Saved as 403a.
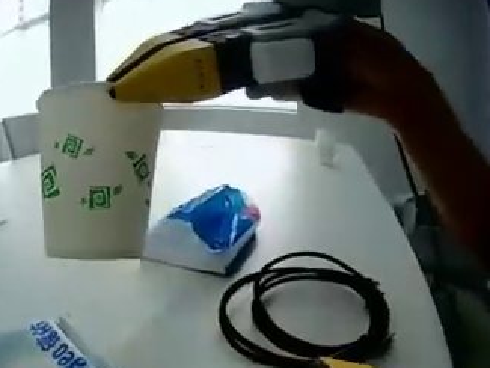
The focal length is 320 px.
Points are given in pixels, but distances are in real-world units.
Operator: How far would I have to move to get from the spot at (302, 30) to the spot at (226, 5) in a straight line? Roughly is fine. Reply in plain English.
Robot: About 2473 mm apart.
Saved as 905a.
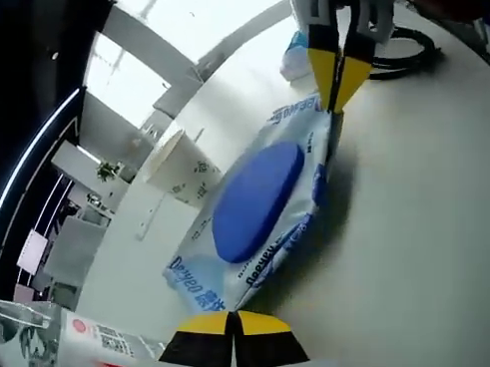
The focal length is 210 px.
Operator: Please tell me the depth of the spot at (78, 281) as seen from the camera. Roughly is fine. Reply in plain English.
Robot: Somewhere near 837 mm.
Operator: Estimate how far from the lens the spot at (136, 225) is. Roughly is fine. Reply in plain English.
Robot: The spot at (136, 225) sits about 440 mm away.
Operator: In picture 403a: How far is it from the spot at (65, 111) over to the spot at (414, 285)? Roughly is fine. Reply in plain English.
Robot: About 344 mm apart.
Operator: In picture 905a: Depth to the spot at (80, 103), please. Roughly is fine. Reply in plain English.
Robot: The spot at (80, 103) sits about 3718 mm away.
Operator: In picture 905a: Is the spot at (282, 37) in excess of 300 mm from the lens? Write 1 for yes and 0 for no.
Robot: 1
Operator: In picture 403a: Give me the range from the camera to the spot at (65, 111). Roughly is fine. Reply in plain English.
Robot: The depth is 127 mm.
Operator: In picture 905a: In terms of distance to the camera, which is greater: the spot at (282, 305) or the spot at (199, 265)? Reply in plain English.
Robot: The spot at (199, 265) sits farther back.
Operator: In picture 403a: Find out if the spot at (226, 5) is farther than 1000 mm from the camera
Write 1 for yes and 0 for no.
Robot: 1
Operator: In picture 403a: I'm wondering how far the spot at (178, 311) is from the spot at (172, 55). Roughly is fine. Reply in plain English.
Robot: They're about 191 mm apart.
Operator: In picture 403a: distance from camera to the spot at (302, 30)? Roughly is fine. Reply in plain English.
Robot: Maybe 148 mm.
